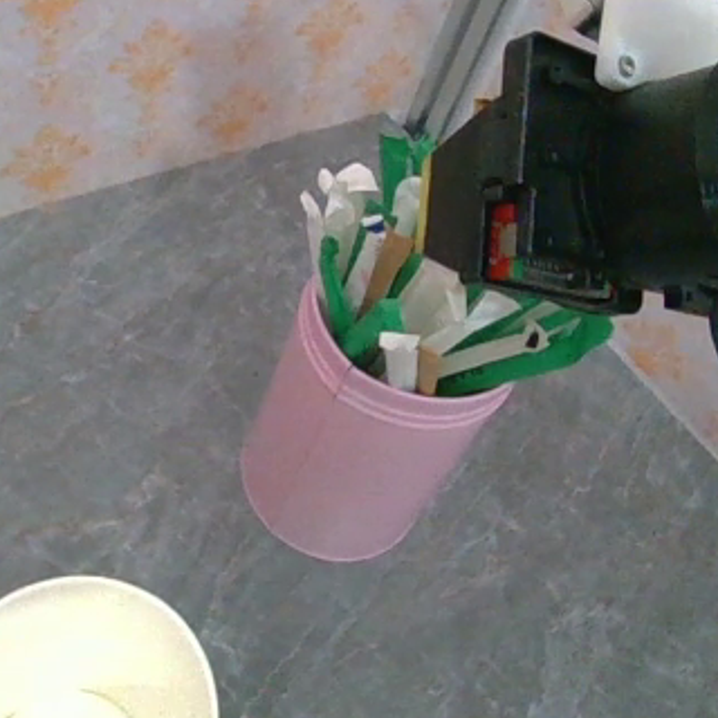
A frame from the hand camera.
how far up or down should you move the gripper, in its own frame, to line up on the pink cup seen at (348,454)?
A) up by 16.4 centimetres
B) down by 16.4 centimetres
B)

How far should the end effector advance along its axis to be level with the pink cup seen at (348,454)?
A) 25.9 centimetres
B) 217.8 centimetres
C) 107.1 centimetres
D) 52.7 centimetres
A)

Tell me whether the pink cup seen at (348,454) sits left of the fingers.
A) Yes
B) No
B)

